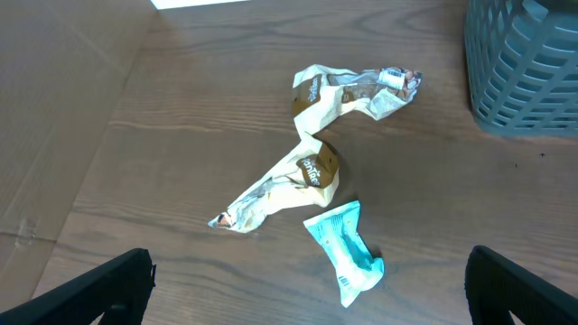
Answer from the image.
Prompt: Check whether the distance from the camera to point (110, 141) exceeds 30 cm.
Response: yes

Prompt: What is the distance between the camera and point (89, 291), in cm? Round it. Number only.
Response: 7

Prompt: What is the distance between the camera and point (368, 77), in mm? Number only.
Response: 497

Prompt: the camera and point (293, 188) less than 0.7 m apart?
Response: yes

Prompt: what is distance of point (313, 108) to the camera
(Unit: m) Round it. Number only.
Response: 0.48

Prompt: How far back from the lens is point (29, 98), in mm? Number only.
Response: 504

